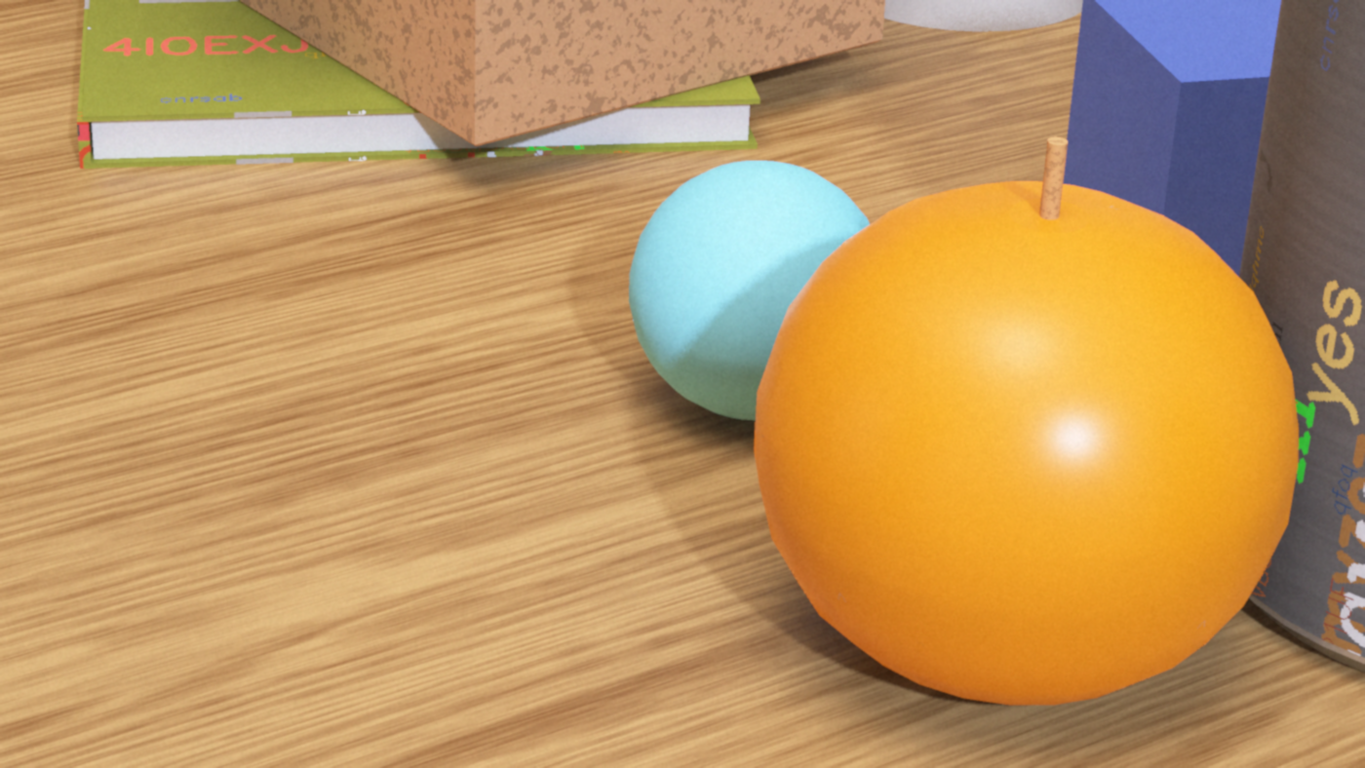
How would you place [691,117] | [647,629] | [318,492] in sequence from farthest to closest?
[691,117] → [318,492] → [647,629]

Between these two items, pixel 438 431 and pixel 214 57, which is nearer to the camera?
pixel 438 431

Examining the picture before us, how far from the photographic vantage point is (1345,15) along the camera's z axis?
13.58 inches

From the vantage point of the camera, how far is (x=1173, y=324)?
33.7 centimetres

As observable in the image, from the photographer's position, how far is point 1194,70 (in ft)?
1.493

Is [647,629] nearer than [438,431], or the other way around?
[647,629]

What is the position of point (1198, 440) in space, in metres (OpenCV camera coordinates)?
(0.062, 0.007, 0.335)

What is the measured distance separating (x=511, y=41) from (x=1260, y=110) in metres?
0.130

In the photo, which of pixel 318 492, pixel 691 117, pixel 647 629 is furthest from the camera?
pixel 691 117

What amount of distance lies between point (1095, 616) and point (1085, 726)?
0.033m

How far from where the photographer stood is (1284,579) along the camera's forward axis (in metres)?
0.379

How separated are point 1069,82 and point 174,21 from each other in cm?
17.8

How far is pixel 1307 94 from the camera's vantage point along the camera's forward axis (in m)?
0.355

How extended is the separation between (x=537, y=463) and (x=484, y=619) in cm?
4.3

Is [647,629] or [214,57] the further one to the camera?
[214,57]

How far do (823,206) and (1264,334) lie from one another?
87 mm

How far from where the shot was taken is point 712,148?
524 millimetres

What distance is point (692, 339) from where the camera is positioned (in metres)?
0.413

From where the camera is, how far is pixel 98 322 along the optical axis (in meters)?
0.453

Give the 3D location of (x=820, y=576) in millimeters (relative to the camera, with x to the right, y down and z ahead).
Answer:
(17, 24, 351)

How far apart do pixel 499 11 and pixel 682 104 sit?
4.8cm

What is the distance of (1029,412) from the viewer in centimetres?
33.0

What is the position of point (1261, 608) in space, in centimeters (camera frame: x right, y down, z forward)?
(8.0, 3.1, 38.6)
